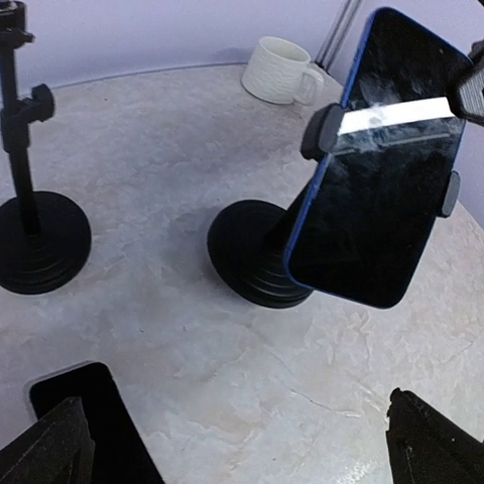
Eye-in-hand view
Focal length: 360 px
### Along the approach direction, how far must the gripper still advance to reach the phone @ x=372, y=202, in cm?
8.9

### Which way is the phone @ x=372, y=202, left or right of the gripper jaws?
right

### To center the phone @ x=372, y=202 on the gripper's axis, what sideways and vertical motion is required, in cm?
6.5 to the right, 3.4 up

